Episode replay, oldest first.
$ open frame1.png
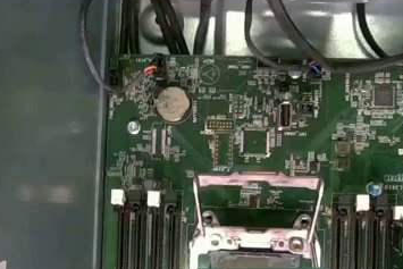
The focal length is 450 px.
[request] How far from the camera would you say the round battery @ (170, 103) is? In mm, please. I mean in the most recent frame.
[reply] 262mm
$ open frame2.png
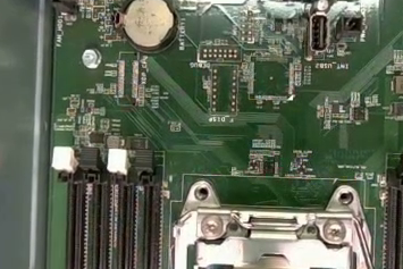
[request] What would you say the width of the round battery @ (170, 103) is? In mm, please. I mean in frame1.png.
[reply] 23mm
